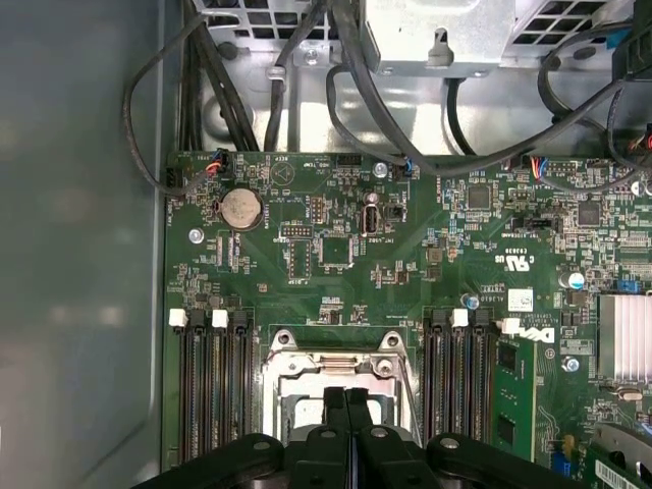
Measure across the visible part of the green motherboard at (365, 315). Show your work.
True span ≈ 23.1 cm
Endpoints: (165, 307), (627, 326)
Span in pixels = √((627 - 165)² + (326 - 307)²) = 462 px
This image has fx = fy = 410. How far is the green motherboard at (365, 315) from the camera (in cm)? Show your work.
Distance from the camera = focal length × true span / span in pixels = 410 × 23.1 / 462 = 20.5 cm
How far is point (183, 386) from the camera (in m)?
0.205
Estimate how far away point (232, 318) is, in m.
0.202
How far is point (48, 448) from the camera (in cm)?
12.6
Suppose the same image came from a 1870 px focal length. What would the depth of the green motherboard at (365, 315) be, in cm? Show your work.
Distance from the camera = focal length × true span / span in pixels = 1870 × 23.1 / 462 = 93.5 cm
